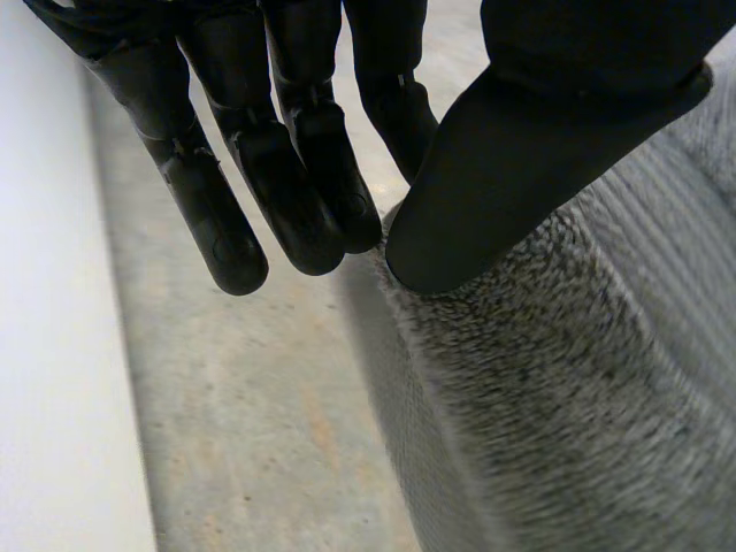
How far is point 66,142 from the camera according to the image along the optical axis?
0.750 meters

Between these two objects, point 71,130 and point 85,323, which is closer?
point 85,323

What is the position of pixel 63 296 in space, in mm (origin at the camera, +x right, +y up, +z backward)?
(-373, -20, -547)

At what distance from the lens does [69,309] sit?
54.5 centimetres

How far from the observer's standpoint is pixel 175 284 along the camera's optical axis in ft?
2.279

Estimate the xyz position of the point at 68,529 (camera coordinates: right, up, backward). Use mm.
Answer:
(-263, -219, -392)

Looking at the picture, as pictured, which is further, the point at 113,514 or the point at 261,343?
the point at 261,343

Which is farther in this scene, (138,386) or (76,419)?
(138,386)

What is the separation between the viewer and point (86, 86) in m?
0.965

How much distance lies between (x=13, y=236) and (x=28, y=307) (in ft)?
0.313

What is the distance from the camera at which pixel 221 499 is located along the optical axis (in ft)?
1.734

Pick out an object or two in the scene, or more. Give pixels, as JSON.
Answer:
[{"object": "grey terry towel", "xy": [575, 403]}]

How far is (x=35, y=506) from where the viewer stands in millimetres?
369

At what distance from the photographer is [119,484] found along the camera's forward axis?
0.483 metres

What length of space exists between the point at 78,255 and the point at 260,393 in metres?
0.320

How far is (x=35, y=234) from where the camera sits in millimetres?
547

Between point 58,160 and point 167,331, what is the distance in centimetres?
32.7

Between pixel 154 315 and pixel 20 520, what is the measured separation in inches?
13.54
